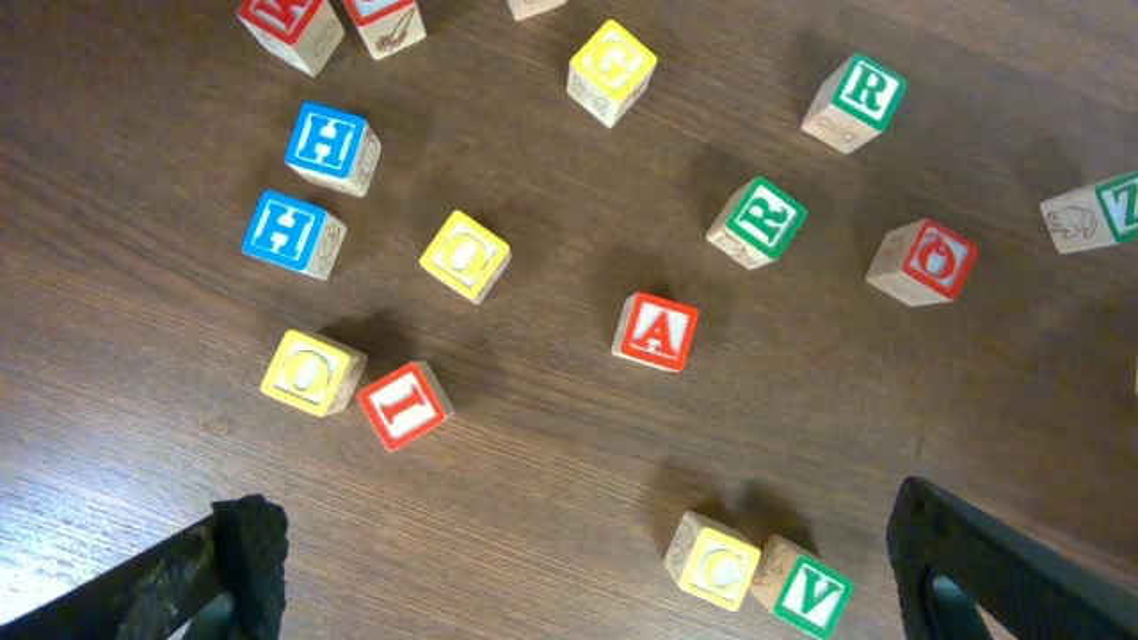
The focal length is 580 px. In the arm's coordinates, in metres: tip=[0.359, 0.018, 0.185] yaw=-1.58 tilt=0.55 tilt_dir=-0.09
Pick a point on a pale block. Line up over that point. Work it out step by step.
Pale block: pixel (294, 25)
Spot straight below the gripper: (545, 425)
Error right in the image ≈ -0.119 m
Error up in the image ≈ 0.183 m
Image right, in the arm's axes = (cos(yaw), sin(yaw)) = (cos(-1.58), sin(-1.58)) = (-0.009, -1.000)
Image up, in the arm's axes = (-sin(yaw), cos(yaw)) = (1.000, -0.009)
Move = error right · image right + error up · image up = -0.119 · (-0.009, -1.000) + 0.183 · (1.000, -0.009) = (0.184, 0.117) m
New position = tip + move = (0.359, 0.018) + (0.184, 0.117) = (0.543, 0.135) m
Distance to move = √(0.184² + 0.117²) = 0.218 m
Already lined up (within 0.02 m)? 0.218 ≥ 0.02, so no
